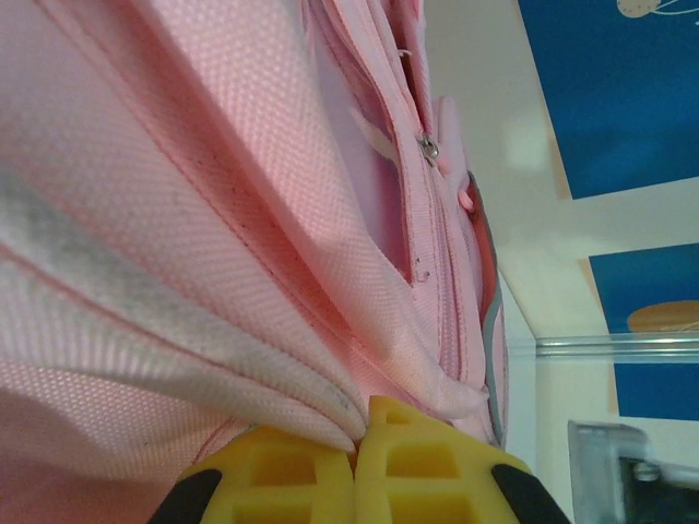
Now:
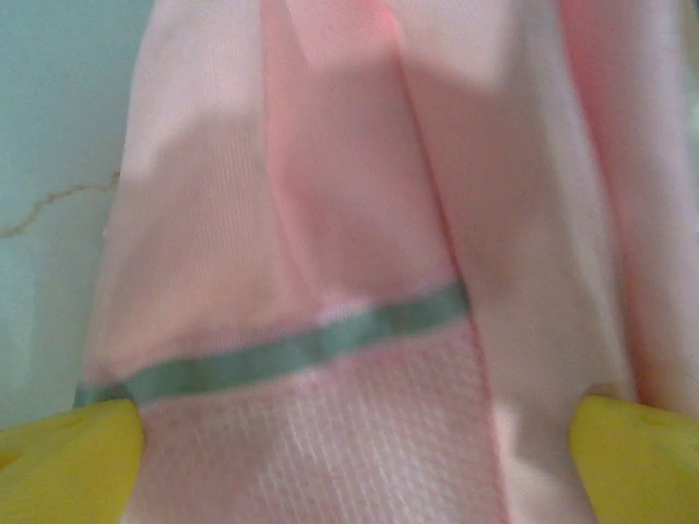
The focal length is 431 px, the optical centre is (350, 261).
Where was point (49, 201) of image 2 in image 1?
out of view
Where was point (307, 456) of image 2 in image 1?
out of view
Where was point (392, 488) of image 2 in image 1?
out of view
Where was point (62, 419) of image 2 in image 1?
on the gripper
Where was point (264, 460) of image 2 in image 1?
out of view
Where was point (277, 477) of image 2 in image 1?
out of view
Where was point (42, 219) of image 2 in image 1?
out of view
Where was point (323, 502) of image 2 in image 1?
out of view
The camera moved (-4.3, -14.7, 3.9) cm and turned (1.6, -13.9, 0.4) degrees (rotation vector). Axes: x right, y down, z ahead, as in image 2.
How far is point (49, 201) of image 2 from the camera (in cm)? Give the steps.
In image 1: out of view, so can't triangulate
Estimated depth ≈ 11.8 cm
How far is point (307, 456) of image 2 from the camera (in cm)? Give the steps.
In image 1: out of view, so can't triangulate
Estimated depth ≈ 9.5 cm
